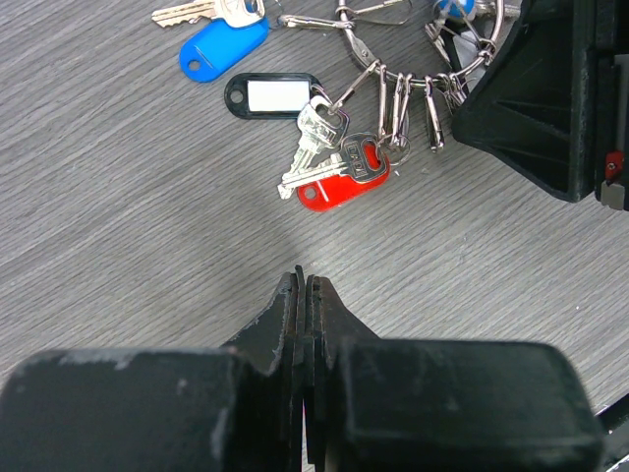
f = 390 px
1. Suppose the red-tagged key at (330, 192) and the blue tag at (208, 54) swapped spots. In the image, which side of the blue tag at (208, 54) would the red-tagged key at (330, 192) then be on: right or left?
left
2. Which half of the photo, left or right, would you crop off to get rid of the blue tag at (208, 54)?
left
